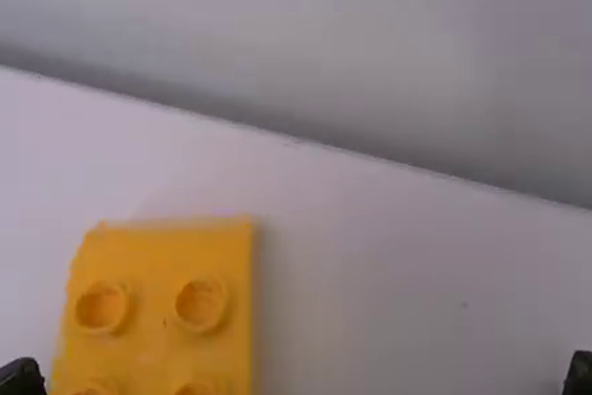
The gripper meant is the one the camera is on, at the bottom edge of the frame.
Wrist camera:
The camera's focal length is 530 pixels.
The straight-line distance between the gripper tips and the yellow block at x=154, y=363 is 2.7 cm.
